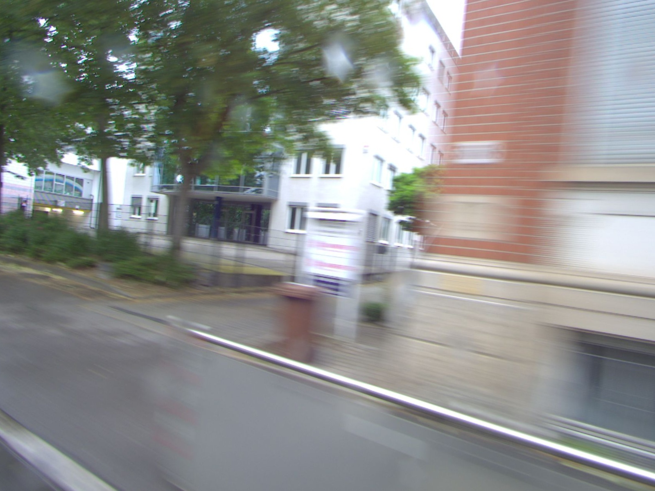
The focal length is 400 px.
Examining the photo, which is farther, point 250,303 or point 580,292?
point 250,303

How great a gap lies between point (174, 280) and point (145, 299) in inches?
35.2

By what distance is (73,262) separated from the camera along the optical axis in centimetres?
897

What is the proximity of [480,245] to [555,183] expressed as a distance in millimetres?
774

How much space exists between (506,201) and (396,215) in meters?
20.1

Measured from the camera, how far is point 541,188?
3472mm

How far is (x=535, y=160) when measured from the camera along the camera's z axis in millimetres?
3513

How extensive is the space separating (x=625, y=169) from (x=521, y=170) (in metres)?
0.74

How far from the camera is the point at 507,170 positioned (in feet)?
11.5

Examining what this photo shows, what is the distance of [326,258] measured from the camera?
20.4ft

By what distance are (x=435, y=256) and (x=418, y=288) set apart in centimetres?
33

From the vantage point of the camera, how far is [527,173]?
3.54m

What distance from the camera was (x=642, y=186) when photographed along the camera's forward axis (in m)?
3.16

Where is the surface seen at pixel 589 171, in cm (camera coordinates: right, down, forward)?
(211, -58, 327)

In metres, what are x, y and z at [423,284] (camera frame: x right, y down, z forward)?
(0.89, 0.35, 3.72)

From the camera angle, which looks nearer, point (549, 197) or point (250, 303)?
point (549, 197)

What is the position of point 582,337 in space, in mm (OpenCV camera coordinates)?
(2137, 747, 3372)

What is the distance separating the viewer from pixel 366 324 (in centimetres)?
789

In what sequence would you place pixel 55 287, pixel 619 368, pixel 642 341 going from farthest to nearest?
pixel 55 287 → pixel 619 368 → pixel 642 341

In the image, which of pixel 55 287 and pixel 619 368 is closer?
pixel 619 368

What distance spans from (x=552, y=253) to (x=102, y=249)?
938 centimetres

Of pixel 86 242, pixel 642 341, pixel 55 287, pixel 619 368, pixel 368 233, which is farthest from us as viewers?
pixel 368 233

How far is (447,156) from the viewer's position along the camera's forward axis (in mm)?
3785
